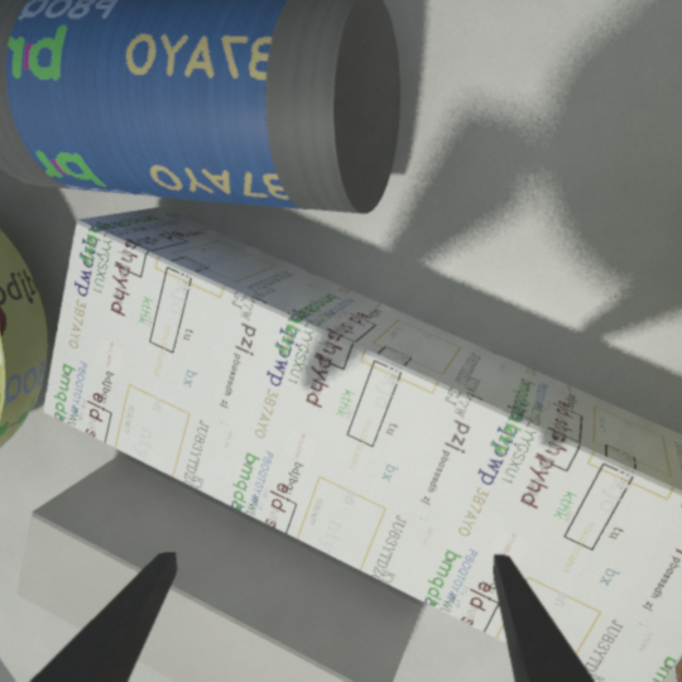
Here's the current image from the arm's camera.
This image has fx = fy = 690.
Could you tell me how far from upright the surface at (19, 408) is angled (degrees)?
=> 7
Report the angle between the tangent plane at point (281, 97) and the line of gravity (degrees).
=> 88
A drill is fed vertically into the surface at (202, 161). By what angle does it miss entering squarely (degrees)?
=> 34
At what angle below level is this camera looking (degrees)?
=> 64
